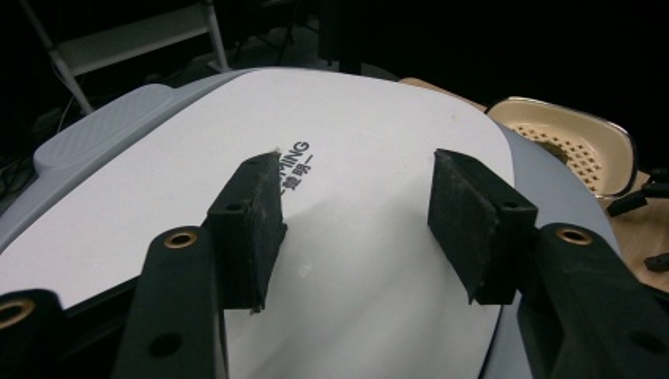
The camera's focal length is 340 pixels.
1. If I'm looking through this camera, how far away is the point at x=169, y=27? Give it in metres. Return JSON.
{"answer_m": 1.751}
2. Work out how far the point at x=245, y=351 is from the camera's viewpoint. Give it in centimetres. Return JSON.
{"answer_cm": 7.3}
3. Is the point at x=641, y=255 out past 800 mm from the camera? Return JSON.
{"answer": false}
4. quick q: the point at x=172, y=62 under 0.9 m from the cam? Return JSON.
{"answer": false}
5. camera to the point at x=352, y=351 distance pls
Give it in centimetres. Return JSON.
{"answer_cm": 7.3}
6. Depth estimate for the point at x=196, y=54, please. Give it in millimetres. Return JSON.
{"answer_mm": 2124}
